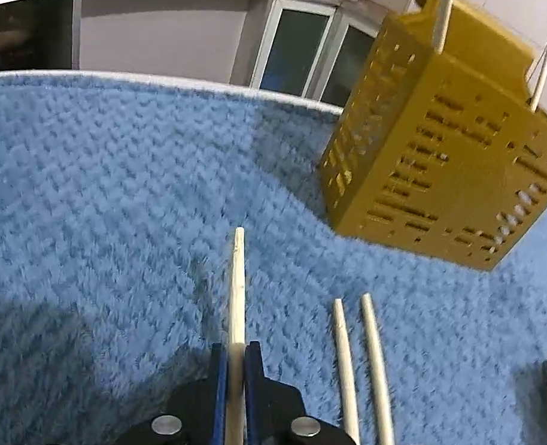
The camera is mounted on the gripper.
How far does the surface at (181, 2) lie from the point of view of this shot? Its depth is about 878mm.
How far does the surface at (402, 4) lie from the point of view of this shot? Its depth is about 1503mm.
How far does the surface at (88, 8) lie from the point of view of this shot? Its depth is about 698mm.
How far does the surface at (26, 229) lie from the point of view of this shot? Its depth is about 163mm.
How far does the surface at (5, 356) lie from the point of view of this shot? Its depth is about 117mm.
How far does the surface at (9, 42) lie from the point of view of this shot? Its depth is about 645mm.
